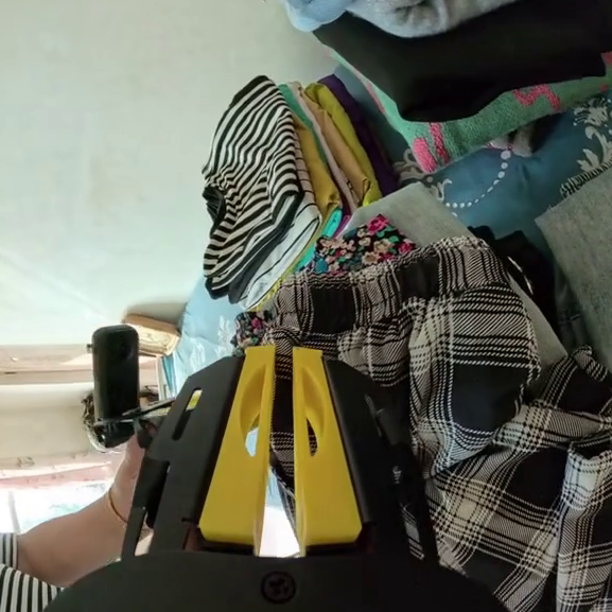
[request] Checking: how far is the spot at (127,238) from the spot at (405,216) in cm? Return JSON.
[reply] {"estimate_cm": 106.6}
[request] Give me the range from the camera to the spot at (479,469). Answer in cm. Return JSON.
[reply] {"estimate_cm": 14.3}
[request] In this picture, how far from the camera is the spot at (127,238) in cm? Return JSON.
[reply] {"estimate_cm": 97.5}
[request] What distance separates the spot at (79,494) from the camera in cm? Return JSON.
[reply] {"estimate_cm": 257.9}
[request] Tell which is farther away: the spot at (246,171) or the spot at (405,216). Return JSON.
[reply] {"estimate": "spot at (246,171)"}
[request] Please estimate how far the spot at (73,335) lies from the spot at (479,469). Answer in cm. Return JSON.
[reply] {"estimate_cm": 202.7}
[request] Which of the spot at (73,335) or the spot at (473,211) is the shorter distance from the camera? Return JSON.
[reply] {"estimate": "spot at (473,211)"}
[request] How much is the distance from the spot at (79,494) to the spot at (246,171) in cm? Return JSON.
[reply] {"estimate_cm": 435.4}
